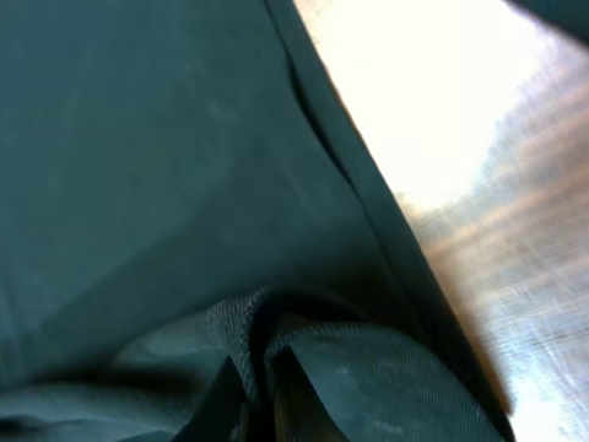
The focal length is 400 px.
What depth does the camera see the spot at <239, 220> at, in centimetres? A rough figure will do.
17 cm
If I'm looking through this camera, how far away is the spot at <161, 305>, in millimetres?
203 mm
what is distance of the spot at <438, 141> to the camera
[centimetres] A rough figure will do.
13 cm
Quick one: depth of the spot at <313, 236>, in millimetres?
158 mm
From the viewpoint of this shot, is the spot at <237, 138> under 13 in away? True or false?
True
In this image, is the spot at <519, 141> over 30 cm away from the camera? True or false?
False
